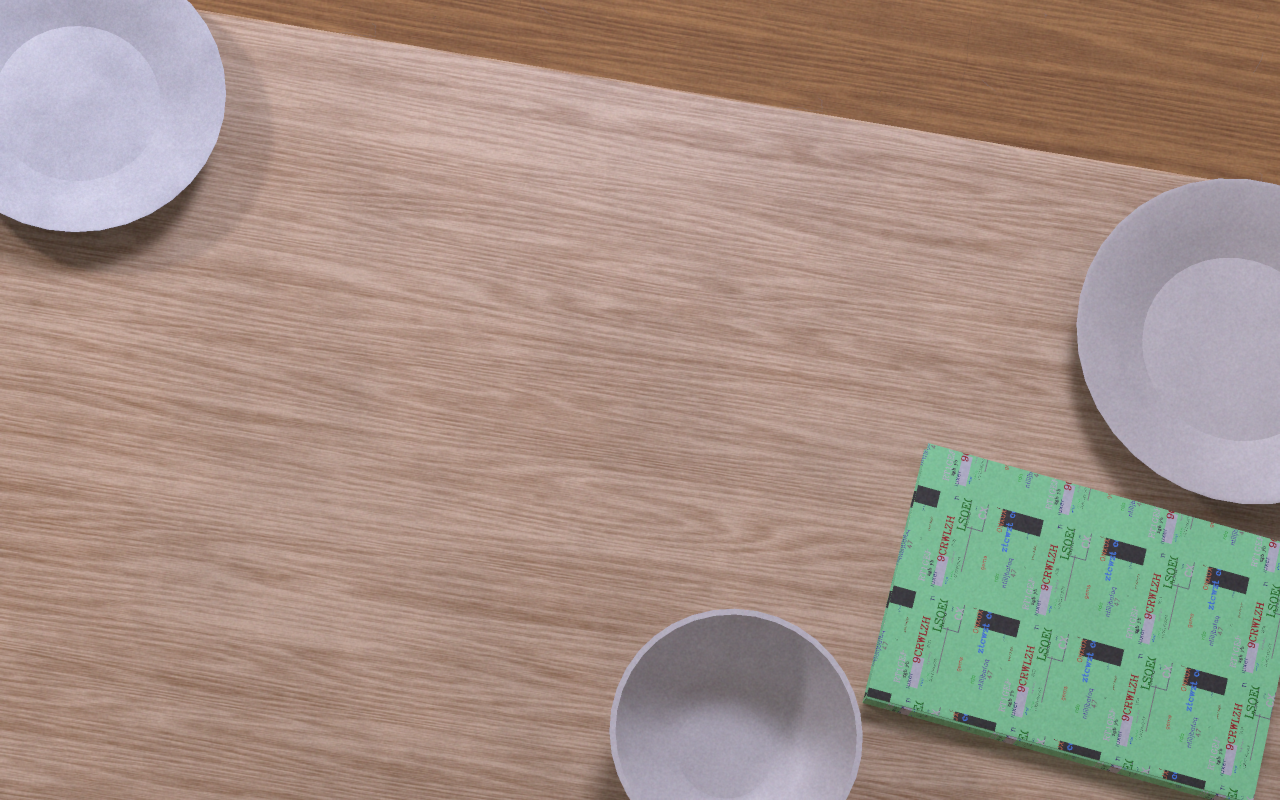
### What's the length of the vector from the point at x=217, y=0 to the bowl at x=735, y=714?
0.95 metres.

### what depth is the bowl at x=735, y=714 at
2.03 metres.

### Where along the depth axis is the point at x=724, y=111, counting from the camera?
2.13 metres.

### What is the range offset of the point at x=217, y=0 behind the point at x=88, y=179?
0.73 metres.

